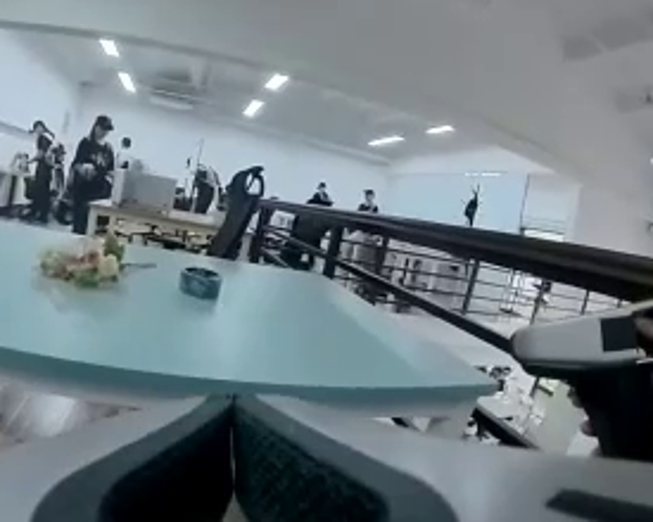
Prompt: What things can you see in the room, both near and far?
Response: Table, flowers, round dark object, railing, people, ceiling lights

Prompt: Could you check if the tape located at (200, 283) is closer to the camera than 0.3 meters? Return a boolean.
Response: False

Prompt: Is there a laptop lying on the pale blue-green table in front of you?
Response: No, there isn't.

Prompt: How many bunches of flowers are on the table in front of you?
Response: There is one bunch of flowers on the table.

